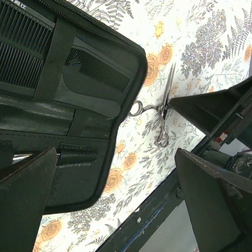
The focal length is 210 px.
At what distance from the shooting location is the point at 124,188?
0.341 meters

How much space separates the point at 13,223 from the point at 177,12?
0.319 m

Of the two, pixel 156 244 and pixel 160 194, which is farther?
pixel 156 244

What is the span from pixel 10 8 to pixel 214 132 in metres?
0.258

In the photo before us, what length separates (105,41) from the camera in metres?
0.204

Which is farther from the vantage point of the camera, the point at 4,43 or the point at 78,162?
the point at 78,162

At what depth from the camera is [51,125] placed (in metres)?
0.210

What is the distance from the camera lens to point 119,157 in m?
0.307

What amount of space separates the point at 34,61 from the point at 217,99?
0.751ft

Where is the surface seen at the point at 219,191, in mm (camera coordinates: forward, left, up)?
(89, -40, -28)

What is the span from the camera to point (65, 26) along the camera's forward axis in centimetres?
17.2

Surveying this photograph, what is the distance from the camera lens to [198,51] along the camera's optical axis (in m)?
0.365

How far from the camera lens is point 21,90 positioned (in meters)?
0.173

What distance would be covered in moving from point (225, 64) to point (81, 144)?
0.374 metres

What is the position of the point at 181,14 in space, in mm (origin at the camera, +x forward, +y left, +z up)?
(304, -81, 164)

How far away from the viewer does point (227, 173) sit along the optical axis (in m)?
0.098

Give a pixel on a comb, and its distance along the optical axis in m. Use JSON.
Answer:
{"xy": [1, 47], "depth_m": 0.151}

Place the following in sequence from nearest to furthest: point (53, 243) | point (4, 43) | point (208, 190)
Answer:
point (208, 190)
point (4, 43)
point (53, 243)
